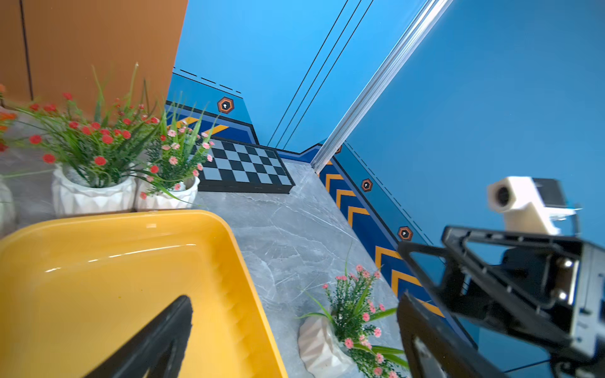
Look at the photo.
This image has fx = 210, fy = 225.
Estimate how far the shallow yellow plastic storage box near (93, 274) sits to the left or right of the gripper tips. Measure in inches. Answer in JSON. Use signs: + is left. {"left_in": 10.4}
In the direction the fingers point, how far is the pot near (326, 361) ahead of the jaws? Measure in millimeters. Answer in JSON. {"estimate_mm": 112}
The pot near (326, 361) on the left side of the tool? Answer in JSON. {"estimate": false}
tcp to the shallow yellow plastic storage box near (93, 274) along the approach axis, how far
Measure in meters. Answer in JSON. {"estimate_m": 0.135}
